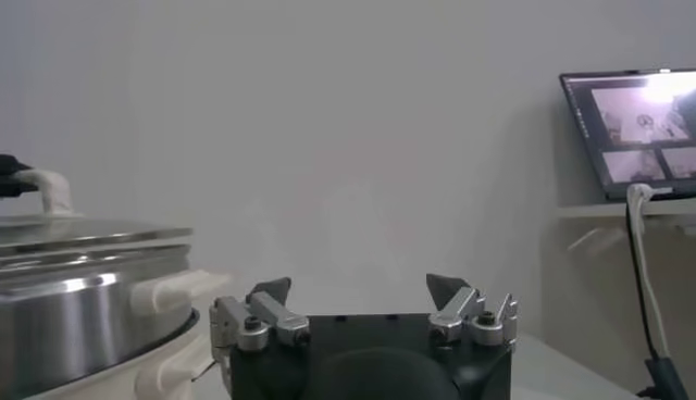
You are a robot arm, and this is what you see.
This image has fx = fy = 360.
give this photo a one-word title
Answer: gripper
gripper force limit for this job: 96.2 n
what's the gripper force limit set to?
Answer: 96.2 n
Find which of the lid near column 76, row 236 and the surface at column 102, row 154 lies farther from the camera.
Answer: The more distant is the surface at column 102, row 154.
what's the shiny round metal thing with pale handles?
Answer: a cooking pot or steamer
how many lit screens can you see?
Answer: just one
